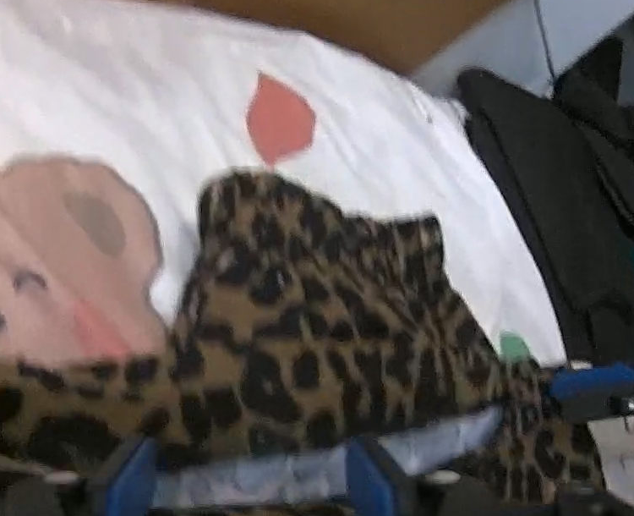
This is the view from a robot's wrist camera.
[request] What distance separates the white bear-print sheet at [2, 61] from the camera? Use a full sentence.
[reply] Measured from the camera, the white bear-print sheet at [2, 61] is 27.3 cm away.
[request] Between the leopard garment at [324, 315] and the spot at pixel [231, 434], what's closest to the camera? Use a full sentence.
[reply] Of the leopard garment at [324, 315] and the spot at pixel [231, 434], nearest the camera position is the spot at pixel [231, 434].
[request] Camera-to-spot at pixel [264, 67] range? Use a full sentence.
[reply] The camera depth at the spot at pixel [264, 67] is 41.2 cm.
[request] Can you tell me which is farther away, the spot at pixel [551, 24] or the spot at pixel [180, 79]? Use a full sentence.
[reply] Given the spot at pixel [551, 24] and the spot at pixel [180, 79], the farther one from the lens is the spot at pixel [551, 24].
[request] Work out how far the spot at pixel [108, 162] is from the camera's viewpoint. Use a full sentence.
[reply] The photo places the spot at pixel [108, 162] at a depth of 28.5 cm.
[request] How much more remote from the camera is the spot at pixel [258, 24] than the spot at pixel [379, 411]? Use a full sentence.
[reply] The spot at pixel [258, 24] is more remote from the camera than the spot at pixel [379, 411] by 21.4 cm.
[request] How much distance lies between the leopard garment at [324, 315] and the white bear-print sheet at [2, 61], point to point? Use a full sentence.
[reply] A string stretched from the leopard garment at [324, 315] to the white bear-print sheet at [2, 61] would measure 20.1 cm.
